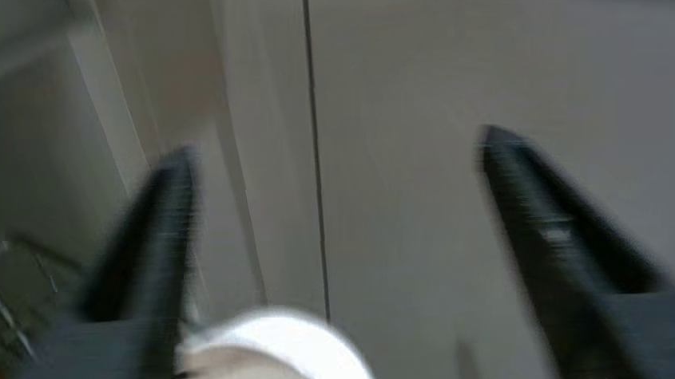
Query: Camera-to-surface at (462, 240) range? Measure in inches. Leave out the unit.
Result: 13
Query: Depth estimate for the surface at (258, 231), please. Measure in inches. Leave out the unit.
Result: 17
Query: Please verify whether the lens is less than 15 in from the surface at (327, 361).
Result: Yep.
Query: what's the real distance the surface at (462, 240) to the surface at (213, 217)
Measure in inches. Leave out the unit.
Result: 7
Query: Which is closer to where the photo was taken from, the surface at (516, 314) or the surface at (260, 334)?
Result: surface at (260, 334)
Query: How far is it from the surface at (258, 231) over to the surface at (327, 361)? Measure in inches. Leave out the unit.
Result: 7
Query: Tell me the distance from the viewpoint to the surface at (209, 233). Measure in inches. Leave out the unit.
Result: 16
